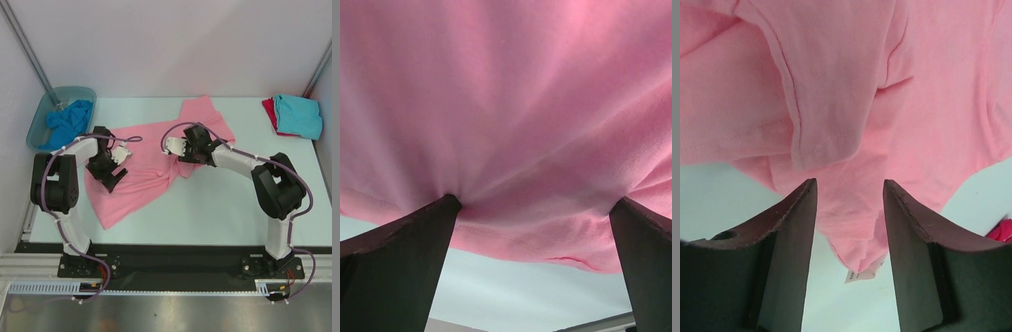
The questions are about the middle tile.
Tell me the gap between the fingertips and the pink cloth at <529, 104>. ~5 cm
